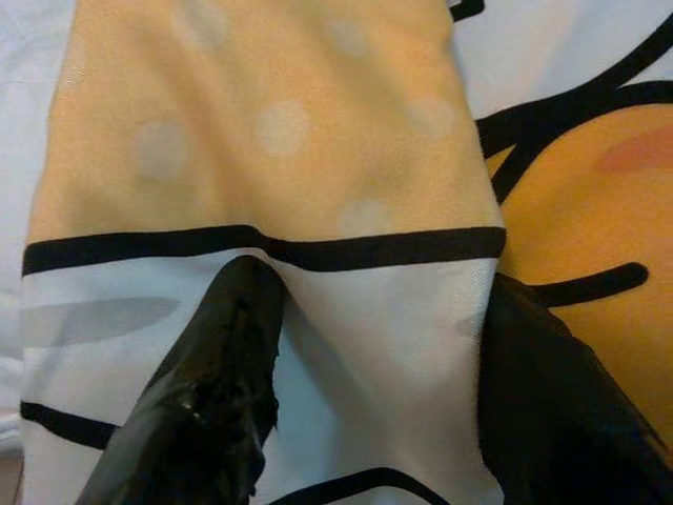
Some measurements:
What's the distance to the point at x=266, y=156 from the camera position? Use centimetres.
roughly 8.2 cm
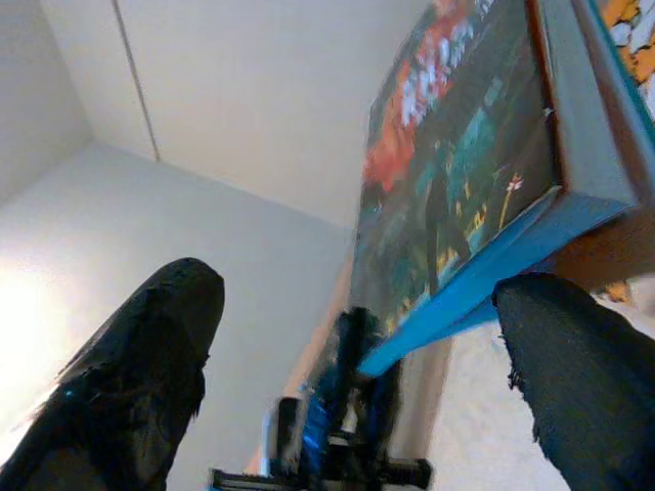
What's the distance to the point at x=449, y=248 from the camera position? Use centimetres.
roughly 12.2 cm
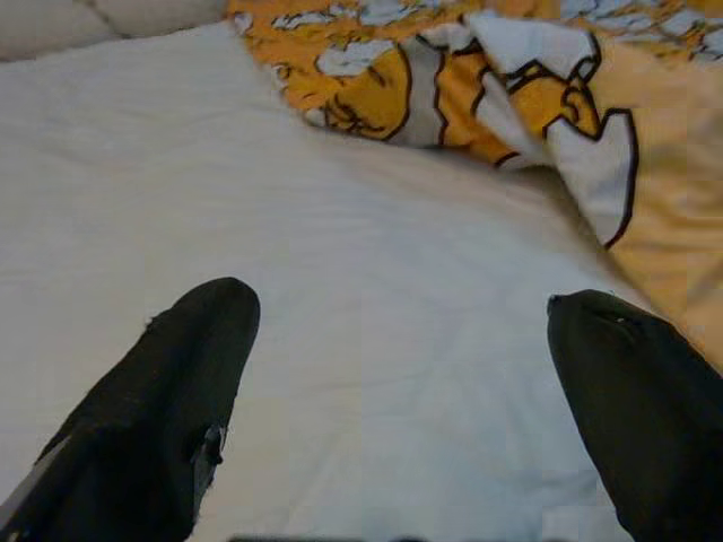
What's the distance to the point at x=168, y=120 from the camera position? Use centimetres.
roughly 64.6 cm
